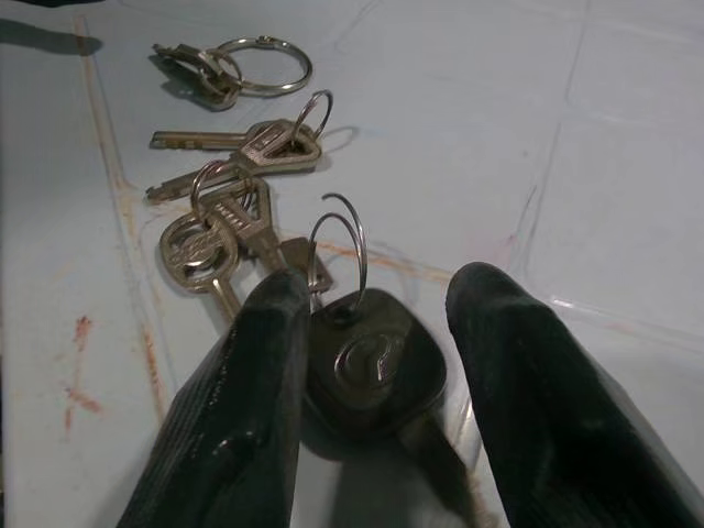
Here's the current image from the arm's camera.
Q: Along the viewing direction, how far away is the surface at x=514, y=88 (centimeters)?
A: Roughly 20.3 cm.
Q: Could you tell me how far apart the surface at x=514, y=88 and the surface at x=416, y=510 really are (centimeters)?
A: Estimated: 18.1 cm.
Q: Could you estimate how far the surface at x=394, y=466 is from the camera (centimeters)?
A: Its depth is about 10.0 cm.
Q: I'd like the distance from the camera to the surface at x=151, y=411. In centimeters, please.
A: That's 10.4 cm.
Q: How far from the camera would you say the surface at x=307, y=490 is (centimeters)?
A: Somewhere near 9.6 cm.
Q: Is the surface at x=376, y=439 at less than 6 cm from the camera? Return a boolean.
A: False
